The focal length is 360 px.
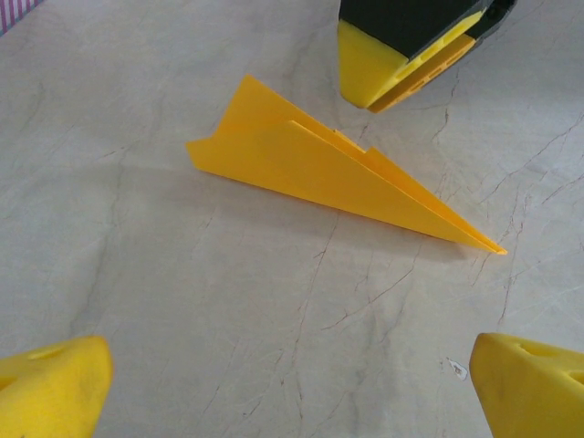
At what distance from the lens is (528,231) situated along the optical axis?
19.8 cm

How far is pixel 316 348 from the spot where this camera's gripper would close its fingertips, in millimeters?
107

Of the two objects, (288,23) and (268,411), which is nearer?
(268,411)

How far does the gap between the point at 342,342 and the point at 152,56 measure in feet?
0.99

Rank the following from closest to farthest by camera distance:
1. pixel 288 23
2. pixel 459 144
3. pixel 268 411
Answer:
1. pixel 268 411
2. pixel 459 144
3. pixel 288 23

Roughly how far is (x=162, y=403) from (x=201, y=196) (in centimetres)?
13.0

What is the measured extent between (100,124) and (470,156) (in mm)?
289

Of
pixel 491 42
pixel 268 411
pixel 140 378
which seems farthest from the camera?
pixel 491 42

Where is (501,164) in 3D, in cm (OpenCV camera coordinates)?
(13.2, -3.4, 21.9)

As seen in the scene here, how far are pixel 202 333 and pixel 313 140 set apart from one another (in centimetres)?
12.8

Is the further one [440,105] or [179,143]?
[179,143]

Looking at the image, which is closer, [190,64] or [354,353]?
[354,353]

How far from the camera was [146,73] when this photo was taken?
1.054 ft

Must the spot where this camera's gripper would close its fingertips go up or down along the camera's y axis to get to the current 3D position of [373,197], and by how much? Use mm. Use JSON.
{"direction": "up", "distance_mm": 48}

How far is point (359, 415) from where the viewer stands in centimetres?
17.6

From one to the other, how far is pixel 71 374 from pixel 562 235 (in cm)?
23.1

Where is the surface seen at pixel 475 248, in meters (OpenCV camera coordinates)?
(0.106, 0.016, 0.199)

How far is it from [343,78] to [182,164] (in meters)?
0.15

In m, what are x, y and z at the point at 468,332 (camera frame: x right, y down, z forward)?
(0.093, 0.058, 0.182)

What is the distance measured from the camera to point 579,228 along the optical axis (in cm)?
19.4

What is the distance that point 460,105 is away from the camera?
24.3cm

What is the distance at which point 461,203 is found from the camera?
0.21m

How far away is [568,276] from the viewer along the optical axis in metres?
0.18

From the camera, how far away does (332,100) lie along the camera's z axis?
0.27 m

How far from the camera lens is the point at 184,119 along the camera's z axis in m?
0.29

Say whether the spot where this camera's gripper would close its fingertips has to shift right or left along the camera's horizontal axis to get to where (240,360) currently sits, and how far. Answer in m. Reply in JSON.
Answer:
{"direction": "left", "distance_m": 0.026}

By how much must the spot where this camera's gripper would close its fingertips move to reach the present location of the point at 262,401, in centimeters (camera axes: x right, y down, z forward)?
(-1.4, 6.0, 9.4)
